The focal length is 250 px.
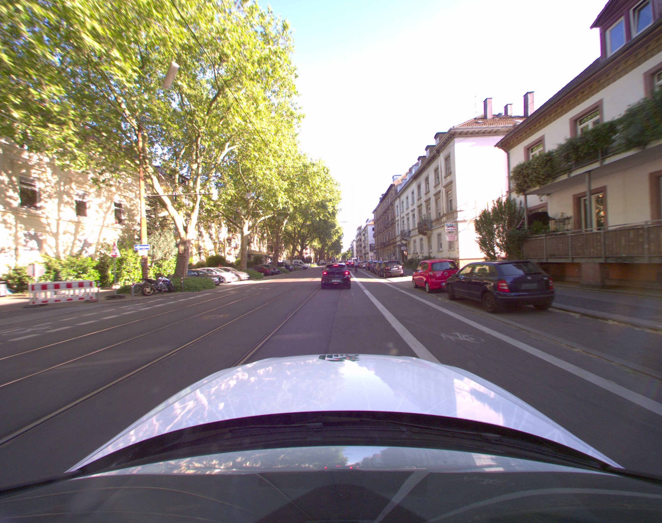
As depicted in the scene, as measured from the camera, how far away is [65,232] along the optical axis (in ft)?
64.2

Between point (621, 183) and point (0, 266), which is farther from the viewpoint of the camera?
point (0, 266)

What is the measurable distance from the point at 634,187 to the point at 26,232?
3325 centimetres

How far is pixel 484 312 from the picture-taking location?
22.9 ft

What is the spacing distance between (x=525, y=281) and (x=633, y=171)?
692 cm

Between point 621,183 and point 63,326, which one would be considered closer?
point 63,326

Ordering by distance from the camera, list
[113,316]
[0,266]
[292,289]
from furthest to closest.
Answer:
[0,266] > [292,289] > [113,316]

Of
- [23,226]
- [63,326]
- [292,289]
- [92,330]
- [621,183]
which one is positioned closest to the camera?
[92,330]

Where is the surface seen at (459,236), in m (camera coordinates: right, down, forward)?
(10.68, -2.04, 21.36)

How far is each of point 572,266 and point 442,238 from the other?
46.8 feet

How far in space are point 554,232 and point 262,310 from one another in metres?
13.5

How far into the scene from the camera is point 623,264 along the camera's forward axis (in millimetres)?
9111

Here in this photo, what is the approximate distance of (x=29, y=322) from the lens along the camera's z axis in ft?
27.2

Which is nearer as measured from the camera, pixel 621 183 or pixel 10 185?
pixel 621 183

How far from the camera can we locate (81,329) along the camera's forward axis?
21.2 feet

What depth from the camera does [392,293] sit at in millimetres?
11467

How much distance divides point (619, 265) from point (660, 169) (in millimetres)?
3343

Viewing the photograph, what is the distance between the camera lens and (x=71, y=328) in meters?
6.67

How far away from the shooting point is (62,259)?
17974mm

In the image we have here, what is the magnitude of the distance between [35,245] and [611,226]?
33.1 metres

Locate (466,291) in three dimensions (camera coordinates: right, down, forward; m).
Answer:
(4.31, 1.03, 8.16)

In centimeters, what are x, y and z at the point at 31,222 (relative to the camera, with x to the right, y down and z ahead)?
(-2141, -265, 1745)

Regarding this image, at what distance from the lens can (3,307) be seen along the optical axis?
1135cm
